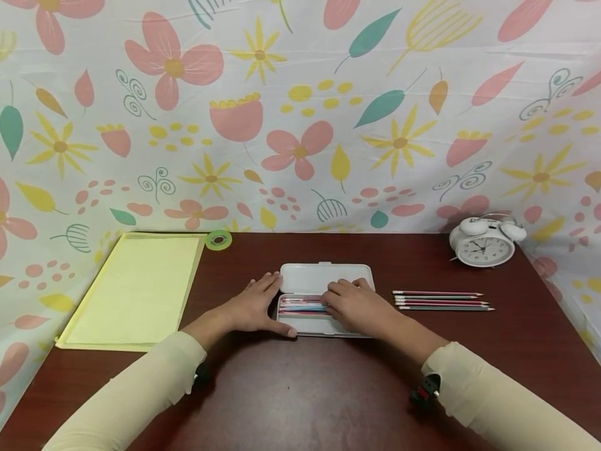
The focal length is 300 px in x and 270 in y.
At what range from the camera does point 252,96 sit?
44.7 cm

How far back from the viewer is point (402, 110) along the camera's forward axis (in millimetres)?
482

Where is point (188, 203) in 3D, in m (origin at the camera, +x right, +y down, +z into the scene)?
(-0.263, -0.057, 0.681)

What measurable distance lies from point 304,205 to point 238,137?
9.28 inches

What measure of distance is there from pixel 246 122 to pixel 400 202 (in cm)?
37.6

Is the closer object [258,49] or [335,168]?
[258,49]

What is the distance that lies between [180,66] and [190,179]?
0.809 ft

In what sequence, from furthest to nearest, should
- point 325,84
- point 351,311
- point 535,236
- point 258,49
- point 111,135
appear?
point 535,236 > point 111,135 > point 351,311 > point 325,84 > point 258,49

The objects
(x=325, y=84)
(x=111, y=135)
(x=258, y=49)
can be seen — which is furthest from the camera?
(x=111, y=135)

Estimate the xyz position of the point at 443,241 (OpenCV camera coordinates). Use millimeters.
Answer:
(353, 45, 767)

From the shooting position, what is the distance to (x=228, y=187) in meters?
0.636

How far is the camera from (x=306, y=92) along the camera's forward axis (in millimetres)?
455

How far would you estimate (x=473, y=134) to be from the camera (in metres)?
0.490

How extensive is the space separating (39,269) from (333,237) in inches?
25.28

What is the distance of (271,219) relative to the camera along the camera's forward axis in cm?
72.8

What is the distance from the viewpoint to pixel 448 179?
0.615 metres

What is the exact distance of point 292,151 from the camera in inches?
21.75

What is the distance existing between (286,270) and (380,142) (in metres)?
0.353

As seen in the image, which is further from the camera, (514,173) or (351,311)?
(514,173)

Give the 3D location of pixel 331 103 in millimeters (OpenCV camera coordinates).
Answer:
(48, -214, 475)

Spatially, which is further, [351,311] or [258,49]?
[351,311]

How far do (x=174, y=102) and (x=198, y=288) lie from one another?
43.2 centimetres

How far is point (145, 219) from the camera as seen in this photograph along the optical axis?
0.737 m
